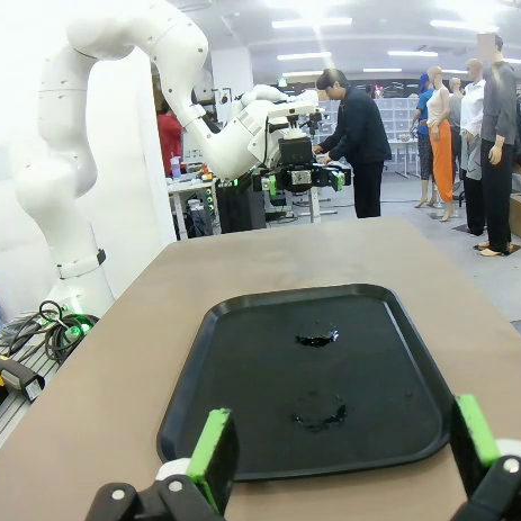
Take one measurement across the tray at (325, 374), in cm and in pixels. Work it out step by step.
Physical span ≈ 26.4 cm
Edges: (172, 397), (436, 368)
Span in the image = sqrt((436 - 172)^2 + (397 - 368)^2) = 266 px
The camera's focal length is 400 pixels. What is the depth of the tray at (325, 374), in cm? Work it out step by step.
Distance from the camera = focal length * physical span / span in the image = 400 * 26.4 / 266 = 39.7 cm
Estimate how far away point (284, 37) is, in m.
4.932
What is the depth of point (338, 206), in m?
4.965
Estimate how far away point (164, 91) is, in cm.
67.6
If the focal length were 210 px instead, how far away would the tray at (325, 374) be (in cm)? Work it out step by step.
Distance from the camera = focal length * physical span / span in the image = 210 * 26.4 / 266 = 20.8 cm
